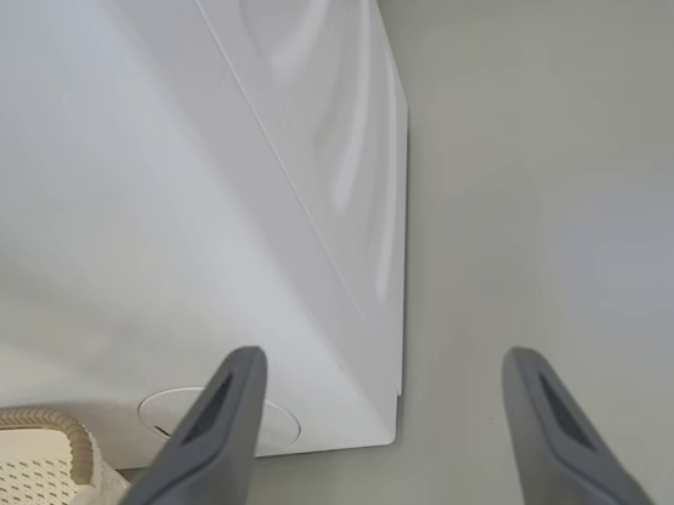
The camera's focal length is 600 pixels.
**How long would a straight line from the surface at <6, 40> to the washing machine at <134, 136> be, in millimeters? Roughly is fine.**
About 48 mm

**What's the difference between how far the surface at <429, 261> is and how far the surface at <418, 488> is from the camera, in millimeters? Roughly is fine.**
About 126 mm

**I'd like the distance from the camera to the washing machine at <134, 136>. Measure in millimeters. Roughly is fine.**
About 216 mm

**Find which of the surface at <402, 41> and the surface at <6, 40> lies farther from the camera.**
The surface at <402, 41>

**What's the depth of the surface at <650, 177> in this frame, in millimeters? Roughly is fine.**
About 492 mm

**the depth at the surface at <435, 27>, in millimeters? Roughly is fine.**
About 784 mm

